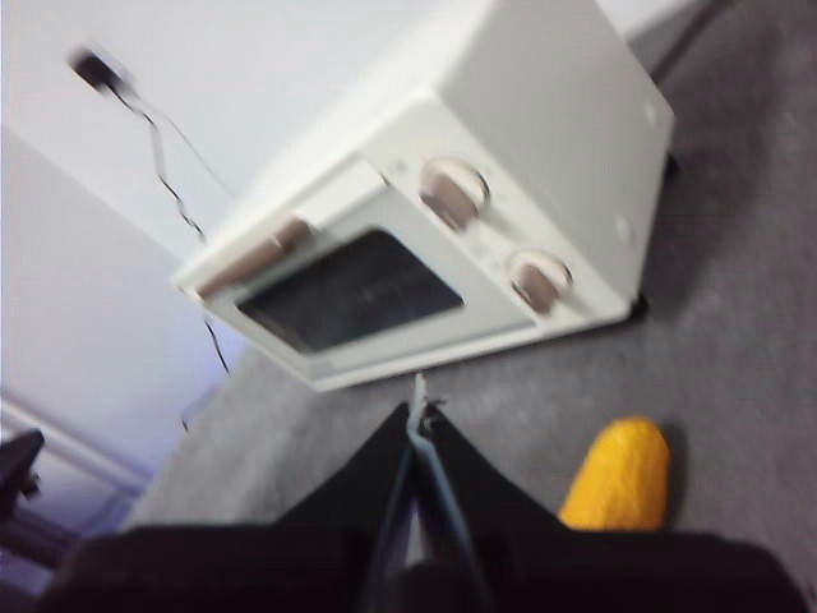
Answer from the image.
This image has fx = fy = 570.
Scanning the picture left to right like English text, which would you reach first, the corn seen at [621, 479] or the oven seen at [435, 203]?
A) the oven
B) the corn
=> A)
If a sheet slid horizontally across the camera's lens and covered the oven seen at [435, 203] before the corn seen at [621, 479], which side did it come in from, left or right?
A) left
B) right
=> A)
